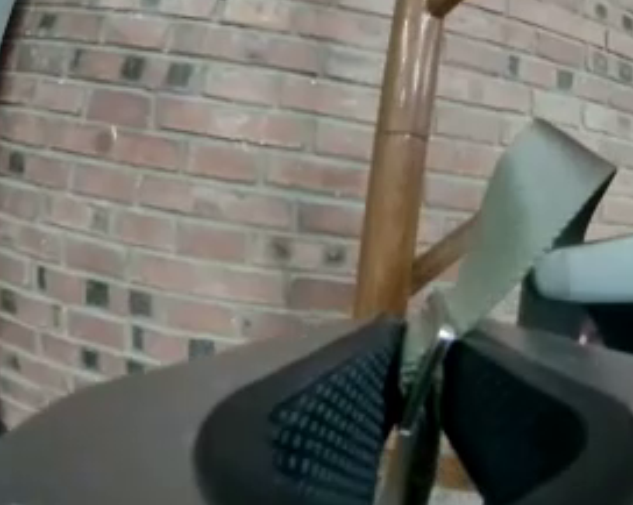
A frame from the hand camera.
What's the range from the camera to the point at (x=96, y=196)? Give it in centimeters. -> 54.2
Check whether the distance from the camera to the point at (x=343, y=89) is below 80 centimetres. Answer yes or no. -> yes
how far away is the point at (x=326, y=138) from the camera in this shot
Give it in centimeters. -> 50.8
What's the distance from my viewpoint to the point at (x=164, y=273)? Give it in centimeters. -> 56.2
distance from camera to the point at (x=441, y=233)? Give it in centimeters. -> 53.4
